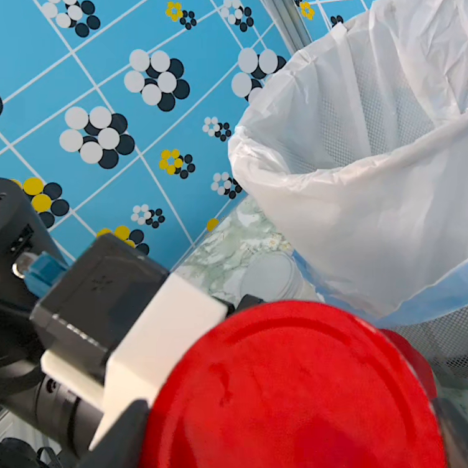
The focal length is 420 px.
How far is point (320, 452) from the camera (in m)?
0.080
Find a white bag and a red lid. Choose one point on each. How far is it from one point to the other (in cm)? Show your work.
White bag: at (372, 166), depth: about 22.5 cm
Red lid: at (293, 467), depth: about 7.9 cm
Difference across the image: about 7.7 cm
Depth difference = 22.5 - 7.9 = 14.6 cm
Straight-line distance = sqrt(difference across the image^2 + depth difference^2) = sqrt(7.7^2 + 14.6^2) = 16.5 cm
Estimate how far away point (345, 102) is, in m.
0.419
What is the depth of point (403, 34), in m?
0.385
